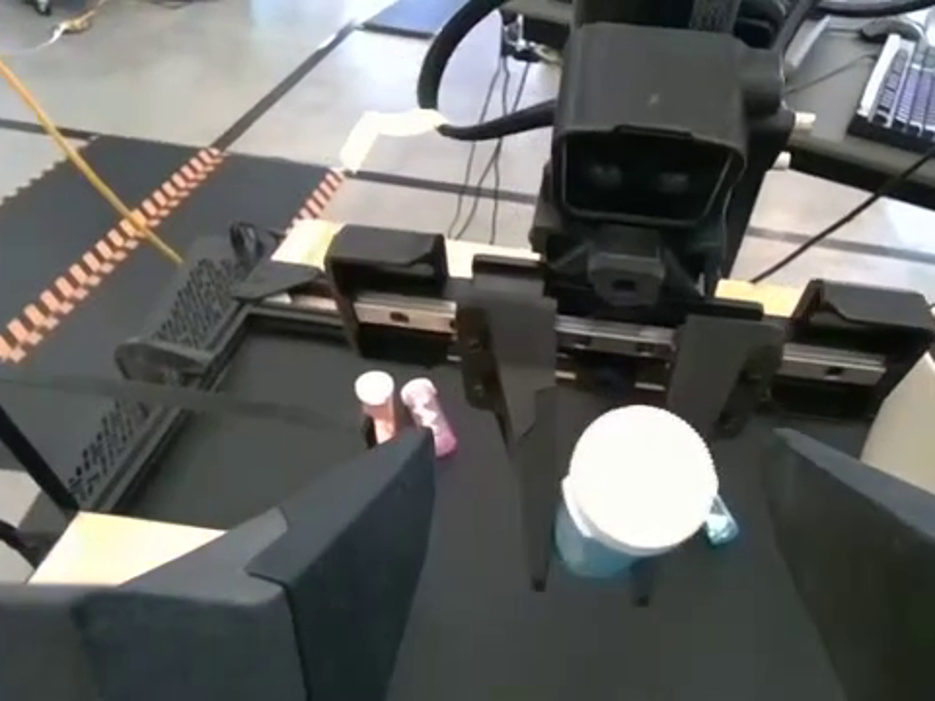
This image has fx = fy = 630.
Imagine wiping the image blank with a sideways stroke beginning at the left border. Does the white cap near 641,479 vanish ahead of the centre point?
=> no
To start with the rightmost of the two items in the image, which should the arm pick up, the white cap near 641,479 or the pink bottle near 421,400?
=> the white cap
